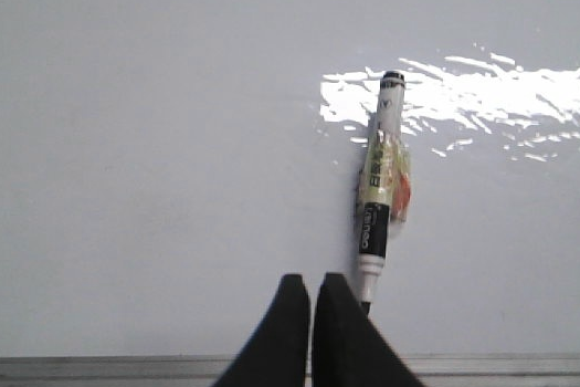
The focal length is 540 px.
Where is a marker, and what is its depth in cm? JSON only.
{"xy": [379, 179], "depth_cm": 30.2}
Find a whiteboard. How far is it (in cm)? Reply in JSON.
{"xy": [168, 77], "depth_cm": 34.5}
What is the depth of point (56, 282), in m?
0.294
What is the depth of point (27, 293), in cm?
29.1
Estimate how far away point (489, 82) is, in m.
0.357
